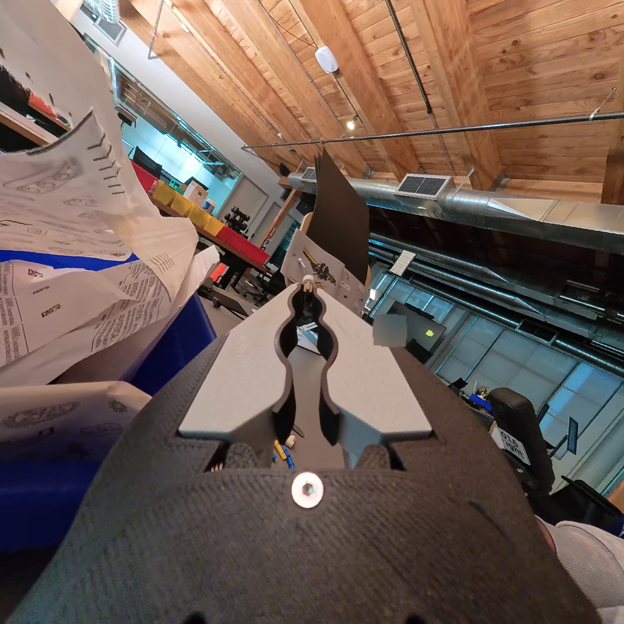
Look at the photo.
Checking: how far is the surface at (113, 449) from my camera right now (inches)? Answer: 2.4 in
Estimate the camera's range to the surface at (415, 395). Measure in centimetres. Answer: 7.3 cm
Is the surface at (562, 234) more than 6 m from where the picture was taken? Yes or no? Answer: no
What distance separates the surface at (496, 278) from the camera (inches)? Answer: 189.4 in
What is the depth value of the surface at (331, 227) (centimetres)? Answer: 74.0 cm
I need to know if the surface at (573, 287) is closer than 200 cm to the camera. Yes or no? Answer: no
